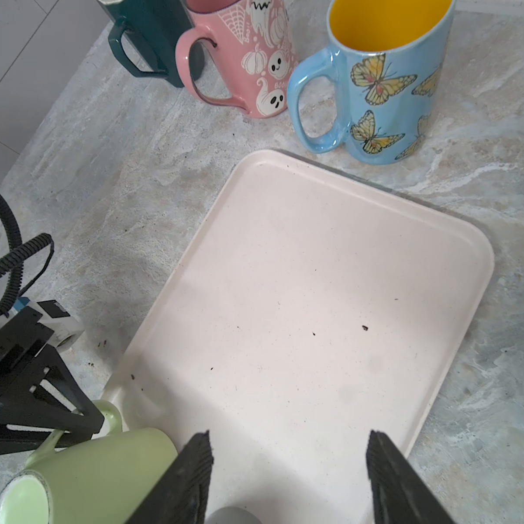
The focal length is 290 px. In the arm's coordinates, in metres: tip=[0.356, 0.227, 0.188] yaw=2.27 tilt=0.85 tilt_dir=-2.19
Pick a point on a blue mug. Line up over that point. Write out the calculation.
Blue mug: at (379, 60)
Spot straight below the gripper: (339, 416)
Error right in the picture ≈ 0.053 m
Error up in the picture ≈ 0.213 m
Picture right, in the arm's axes = (cos(yaw), sin(yaw)) = (cos(2.27), sin(2.27)) = (-0.644, 0.765)
Picture up, in the arm's axes = (-sin(yaw), cos(yaw)) = (-0.765, -0.644)
Move = error right × picture right + error up × picture up = 0.053 × (-0.644, 0.765) + 0.213 × (-0.765, -0.644) = (-0.197, -0.097) m
Target = tip + move = (0.356, 0.227) + (-0.197, -0.097) = (0.159, 0.130) m
Length of the move = √((-0.197)² + (-0.097)²) = 0.220 m
Lined up before moving (within 0.02 m)? 0.220 ≥ 0.02, so no
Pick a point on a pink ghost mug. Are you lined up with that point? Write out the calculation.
Pink ghost mug: at (246, 28)
Spot straight below the gripper: (339, 416)
Error right in the picture ≈ -0.051 m
Error up in the picture ≈ 0.303 m
Picture right, in the arm's axes = (cos(yaw), sin(yaw)) = (cos(2.27), sin(2.27)) = (-0.644, 0.765)
Picture up, in the arm's axes = (-sin(yaw), cos(yaw)) = (-0.765, -0.644)
Move = error right × picture right + error up × picture up = -0.051 × (-0.644, 0.765) + 0.303 × (-0.765, -0.644) = (-0.199, -0.234) m
Target = tip + move = (0.356, 0.227) + (-0.199, -0.234) = (0.157, -0.007) m
Length of the move = √((-0.199)² + (-0.234)²) = 0.307 m
Lined up (within 0.02 m)? 0.307 ≥ 0.02, so no
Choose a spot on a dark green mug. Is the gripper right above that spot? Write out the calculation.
Dark green mug: at (152, 22)
Spot straight below the gripper: (339, 416)
Error right in the picture ≈ -0.172 m
Error up in the picture ≈ 0.385 m
Picture right, in the arm's axes = (cos(yaw), sin(yaw)) = (cos(2.27), sin(2.27)) = (-0.644, 0.765)
Picture up, in the arm's axes = (-sin(yaw), cos(yaw)) = (-0.765, -0.644)
Move = error right × picture right + error up × picture up = -0.172 × (-0.644, 0.765) + 0.385 × (-0.765, -0.644) = (-0.184, -0.380) m
Target = tip + move = (0.356, 0.227) + (-0.184, -0.380) = (0.172, -0.153) m
Length of the move = √((-0.184)² + (-0.380)²) = 0.422 m
Lined up (within 0.02 m)? 0.422 ≥ 0.02, so no
